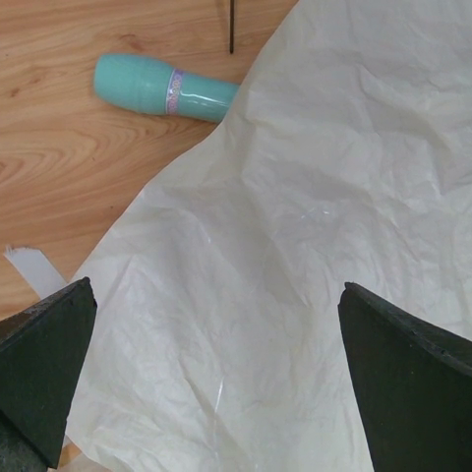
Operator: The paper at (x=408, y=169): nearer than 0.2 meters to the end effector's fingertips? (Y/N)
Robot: N
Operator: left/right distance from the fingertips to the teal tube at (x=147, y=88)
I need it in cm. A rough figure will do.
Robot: It comes to 6 centimeters left.
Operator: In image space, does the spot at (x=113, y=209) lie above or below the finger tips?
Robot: In the picture, the spot at (x=113, y=209) is above the finger tips.
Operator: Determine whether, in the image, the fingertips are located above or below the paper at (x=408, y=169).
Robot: The fingertips appear below the paper at (x=408, y=169) in the image.
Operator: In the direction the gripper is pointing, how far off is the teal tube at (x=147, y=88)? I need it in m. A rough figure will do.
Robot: 0.22 meters from the fingertips.
